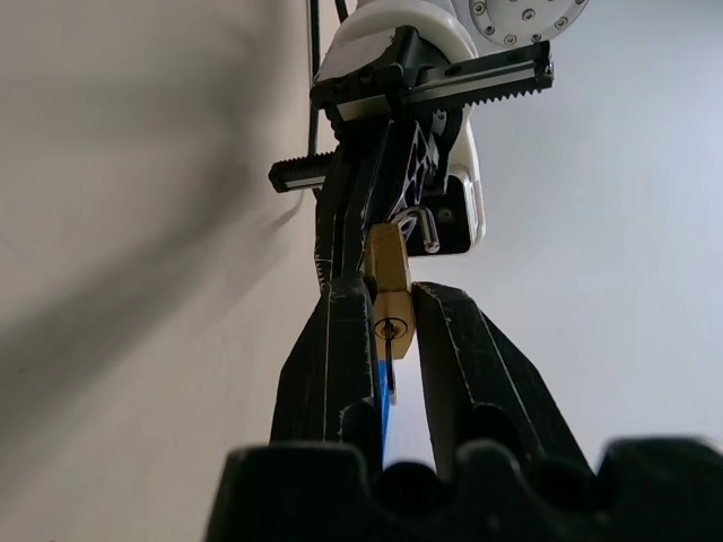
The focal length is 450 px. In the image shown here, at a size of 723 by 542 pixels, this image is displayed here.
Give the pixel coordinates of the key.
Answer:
(390, 368)

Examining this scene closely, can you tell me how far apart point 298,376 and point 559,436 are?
0.126ft

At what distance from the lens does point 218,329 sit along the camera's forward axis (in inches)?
8.14

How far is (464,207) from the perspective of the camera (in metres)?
0.201

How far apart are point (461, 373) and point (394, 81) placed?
0.105 meters

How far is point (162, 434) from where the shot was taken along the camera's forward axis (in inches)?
6.54

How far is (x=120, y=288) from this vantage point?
0.455 feet

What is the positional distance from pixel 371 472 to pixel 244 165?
193 millimetres

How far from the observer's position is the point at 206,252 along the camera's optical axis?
7.58 inches

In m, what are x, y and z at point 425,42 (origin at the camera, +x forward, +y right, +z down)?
(0.160, 0.025, -0.081)

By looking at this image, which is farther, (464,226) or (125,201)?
(464,226)

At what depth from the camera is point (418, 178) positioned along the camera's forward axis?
165 millimetres

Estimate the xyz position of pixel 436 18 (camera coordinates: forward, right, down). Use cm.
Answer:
(15.7, 2.9, -8.8)

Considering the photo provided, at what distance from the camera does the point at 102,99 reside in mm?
123

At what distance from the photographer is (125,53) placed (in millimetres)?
132

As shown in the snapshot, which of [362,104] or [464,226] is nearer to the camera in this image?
[362,104]

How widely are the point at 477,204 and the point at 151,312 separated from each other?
0.145 meters

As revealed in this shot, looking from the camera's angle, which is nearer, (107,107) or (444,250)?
(107,107)
